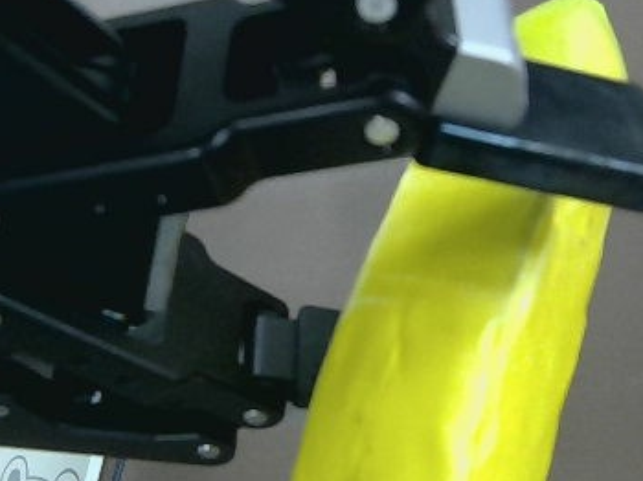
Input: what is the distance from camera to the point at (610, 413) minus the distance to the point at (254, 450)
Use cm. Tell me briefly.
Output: My estimate is -12.0 centimeters.
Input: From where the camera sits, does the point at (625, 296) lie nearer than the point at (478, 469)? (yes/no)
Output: no
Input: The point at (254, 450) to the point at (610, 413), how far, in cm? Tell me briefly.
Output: Looks like 20.4 centimeters.
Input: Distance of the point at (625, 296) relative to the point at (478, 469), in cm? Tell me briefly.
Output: My estimate is 27.2 centimeters.
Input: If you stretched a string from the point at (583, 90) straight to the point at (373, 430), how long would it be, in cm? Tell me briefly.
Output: Roughly 5.8 centimeters in a straight line.
